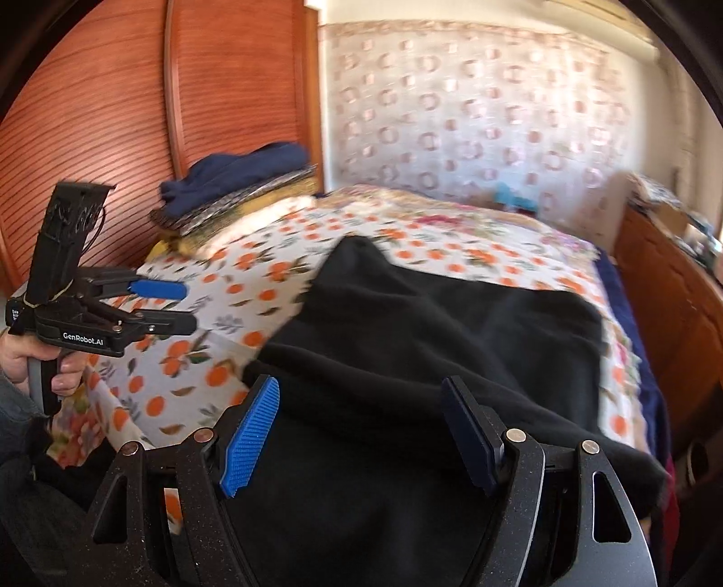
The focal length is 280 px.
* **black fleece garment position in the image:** (429,325)
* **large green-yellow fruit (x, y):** No large green-yellow fruit in this image
